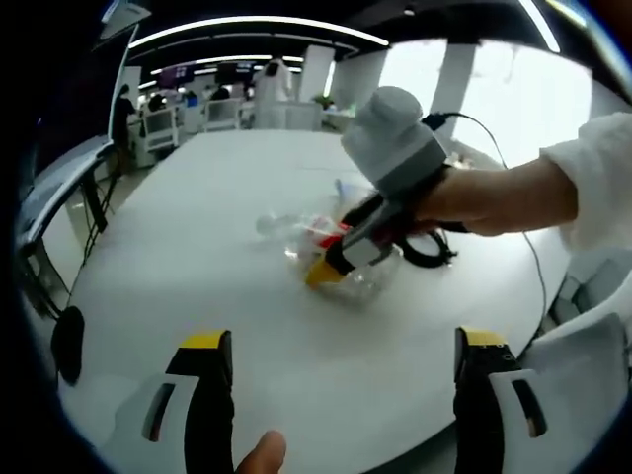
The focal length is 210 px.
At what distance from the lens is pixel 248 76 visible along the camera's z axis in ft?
7.068

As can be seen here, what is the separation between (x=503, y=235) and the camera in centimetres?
47.5

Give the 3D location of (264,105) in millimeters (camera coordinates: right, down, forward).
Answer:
(-472, -901, 1092)

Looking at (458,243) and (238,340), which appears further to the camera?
(458,243)

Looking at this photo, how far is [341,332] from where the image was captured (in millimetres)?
193

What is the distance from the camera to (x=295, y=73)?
4096 mm

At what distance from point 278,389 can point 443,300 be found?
0.225 m

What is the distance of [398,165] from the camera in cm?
14.0

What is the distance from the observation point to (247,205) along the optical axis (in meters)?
0.336

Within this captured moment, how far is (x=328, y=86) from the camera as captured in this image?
458.4cm

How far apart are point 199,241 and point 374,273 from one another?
243 millimetres

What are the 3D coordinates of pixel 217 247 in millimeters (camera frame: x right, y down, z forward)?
(-158, 5, 247)

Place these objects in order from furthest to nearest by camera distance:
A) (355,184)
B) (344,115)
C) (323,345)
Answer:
(344,115), (355,184), (323,345)

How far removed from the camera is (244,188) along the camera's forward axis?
0.385 metres

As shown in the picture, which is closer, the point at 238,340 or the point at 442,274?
the point at 238,340

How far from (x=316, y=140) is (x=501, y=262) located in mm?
807

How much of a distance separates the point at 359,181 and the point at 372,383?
1.497 ft

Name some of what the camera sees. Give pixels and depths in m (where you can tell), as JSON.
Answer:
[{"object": "white sleeve", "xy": [598, 188]}, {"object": "bottle", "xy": [326, 242]}, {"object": "table", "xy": [197, 227], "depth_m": 0.268}]
